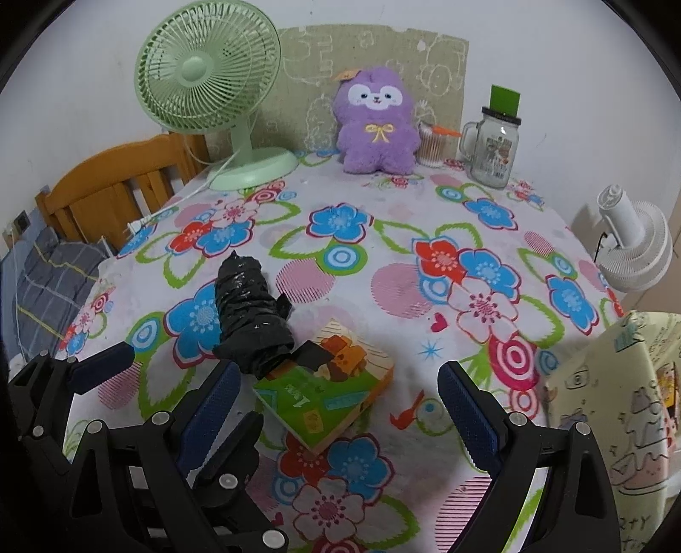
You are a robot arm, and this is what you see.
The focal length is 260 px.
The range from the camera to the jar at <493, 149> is 33.0 centimetres.
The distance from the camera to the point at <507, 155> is 32.6 centimetres.
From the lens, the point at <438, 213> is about 30.9 centimetres away.
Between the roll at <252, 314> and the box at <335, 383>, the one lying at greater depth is the roll.
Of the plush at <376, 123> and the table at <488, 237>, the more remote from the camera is the plush.
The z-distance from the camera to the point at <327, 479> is 12.3 centimetres.
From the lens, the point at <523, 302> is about 20.6 centimetres away.
